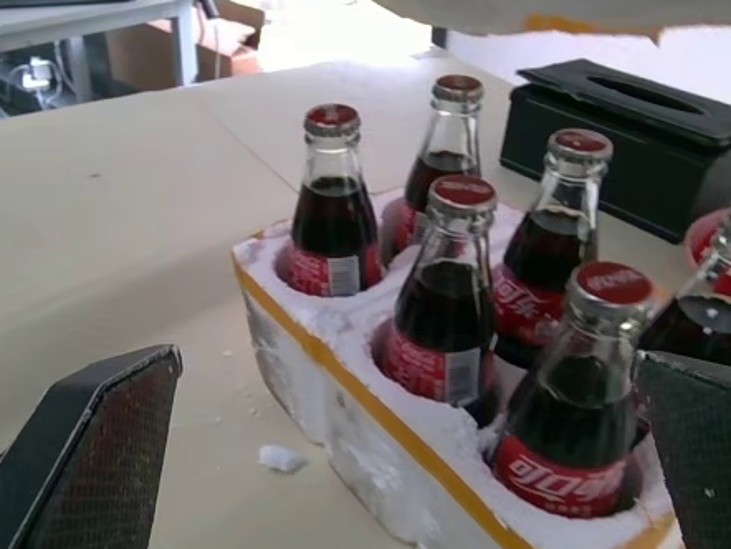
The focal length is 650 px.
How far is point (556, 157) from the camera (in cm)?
29.9
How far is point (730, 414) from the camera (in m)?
0.08
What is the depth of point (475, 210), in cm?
26.0
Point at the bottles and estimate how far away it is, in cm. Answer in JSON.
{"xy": [571, 414], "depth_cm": 23.3}
